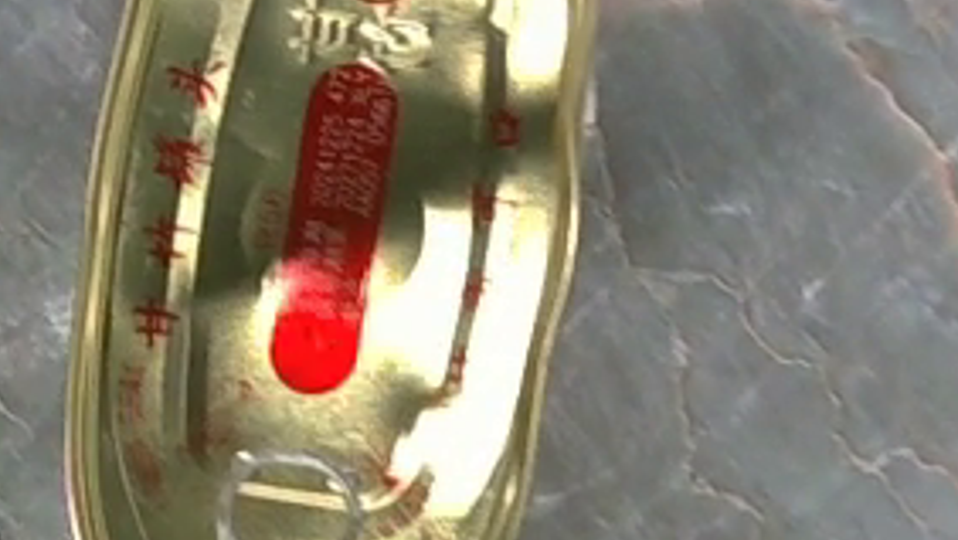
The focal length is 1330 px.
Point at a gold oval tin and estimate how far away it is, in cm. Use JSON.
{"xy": [331, 229], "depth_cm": 19.8}
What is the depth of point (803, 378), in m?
0.238
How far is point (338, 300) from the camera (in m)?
0.198
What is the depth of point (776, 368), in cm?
23.8
